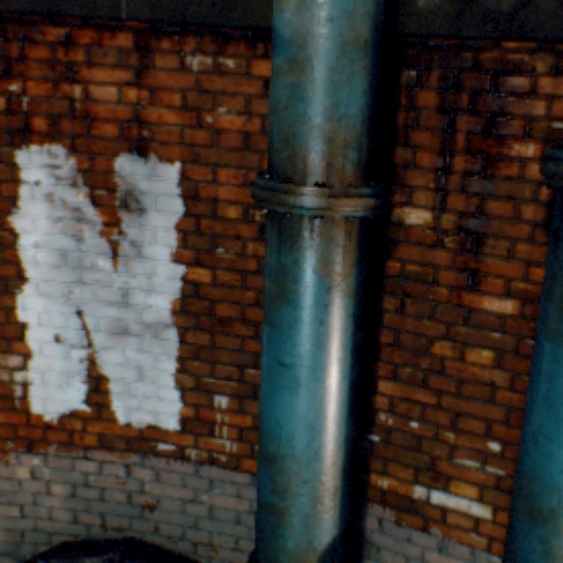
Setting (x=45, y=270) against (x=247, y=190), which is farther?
(x=45, y=270)

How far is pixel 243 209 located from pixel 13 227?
1348mm

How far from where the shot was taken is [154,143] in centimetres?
360

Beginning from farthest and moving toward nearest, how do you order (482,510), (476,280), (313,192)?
(482,510) → (476,280) → (313,192)

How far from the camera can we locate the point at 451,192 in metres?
3.00

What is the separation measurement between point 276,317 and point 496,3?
5.36 feet

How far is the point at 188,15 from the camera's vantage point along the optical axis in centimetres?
327

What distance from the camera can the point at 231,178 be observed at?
138 inches

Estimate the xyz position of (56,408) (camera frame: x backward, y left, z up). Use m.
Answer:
(-4.17, 1.31, -0.76)

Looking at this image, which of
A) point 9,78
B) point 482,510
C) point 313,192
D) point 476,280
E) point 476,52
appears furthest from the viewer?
point 9,78

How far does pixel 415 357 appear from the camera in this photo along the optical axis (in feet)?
10.7

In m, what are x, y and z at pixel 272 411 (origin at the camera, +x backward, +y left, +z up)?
(-3.03, 0.02, -0.59)

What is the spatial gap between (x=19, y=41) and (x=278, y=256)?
1927 millimetres

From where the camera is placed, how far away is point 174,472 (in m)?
4.06

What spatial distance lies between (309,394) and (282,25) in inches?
61.2

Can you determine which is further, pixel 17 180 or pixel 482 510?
pixel 17 180

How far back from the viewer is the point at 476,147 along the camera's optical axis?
2.90 metres

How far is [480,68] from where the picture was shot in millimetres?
2822

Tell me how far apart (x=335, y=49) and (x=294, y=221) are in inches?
27.6

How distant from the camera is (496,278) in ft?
9.74

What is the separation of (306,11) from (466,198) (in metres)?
1.09

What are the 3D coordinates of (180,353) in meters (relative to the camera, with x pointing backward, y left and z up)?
(-3.85, 0.55, -0.41)

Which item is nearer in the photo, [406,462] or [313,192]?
[313,192]
